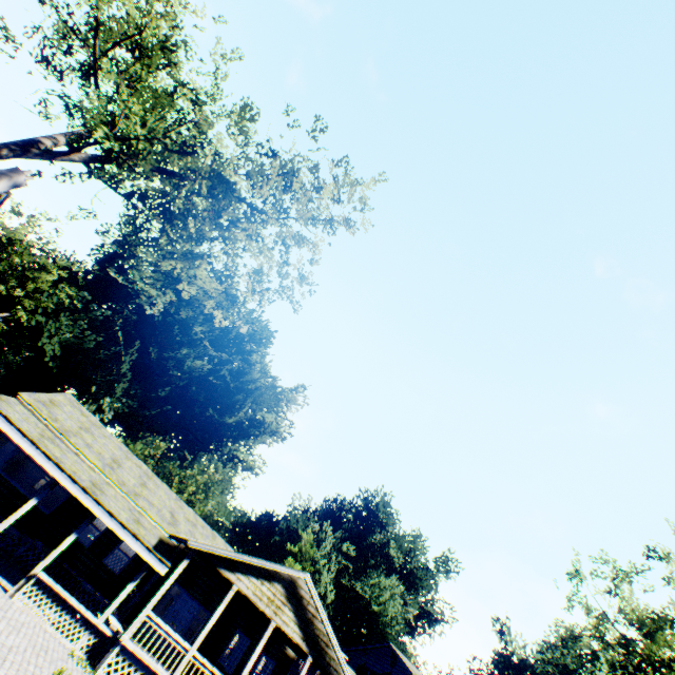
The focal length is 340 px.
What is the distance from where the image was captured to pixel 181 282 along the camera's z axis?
4662cm

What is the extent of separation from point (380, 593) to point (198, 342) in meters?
38.0

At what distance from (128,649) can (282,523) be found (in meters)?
38.2

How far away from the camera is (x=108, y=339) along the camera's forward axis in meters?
43.4

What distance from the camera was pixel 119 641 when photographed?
40.9 ft

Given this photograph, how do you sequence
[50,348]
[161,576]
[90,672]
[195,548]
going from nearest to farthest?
[90,672], [195,548], [161,576], [50,348]

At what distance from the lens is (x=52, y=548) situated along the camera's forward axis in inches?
621

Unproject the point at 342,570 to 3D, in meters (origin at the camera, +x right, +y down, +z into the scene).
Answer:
(0.64, 31.18, 45.25)

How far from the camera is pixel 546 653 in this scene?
2477 inches

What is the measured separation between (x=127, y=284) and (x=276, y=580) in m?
36.1

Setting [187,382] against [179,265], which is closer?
[179,265]

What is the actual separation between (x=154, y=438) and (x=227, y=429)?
21133 millimetres

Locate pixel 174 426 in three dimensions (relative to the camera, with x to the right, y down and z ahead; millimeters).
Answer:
(-23643, 12931, 48969)

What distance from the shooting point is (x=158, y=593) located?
13516 mm

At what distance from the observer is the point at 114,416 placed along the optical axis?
45.3 m

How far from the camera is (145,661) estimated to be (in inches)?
497

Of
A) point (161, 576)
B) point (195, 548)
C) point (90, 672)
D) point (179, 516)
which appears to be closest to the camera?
point (90, 672)

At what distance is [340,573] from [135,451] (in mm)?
44794

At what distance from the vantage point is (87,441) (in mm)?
18219

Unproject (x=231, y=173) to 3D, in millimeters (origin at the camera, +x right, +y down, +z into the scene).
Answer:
(-3759, -5816, 11969)

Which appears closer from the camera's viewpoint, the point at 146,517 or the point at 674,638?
the point at 146,517

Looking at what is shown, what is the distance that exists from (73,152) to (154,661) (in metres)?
19.0
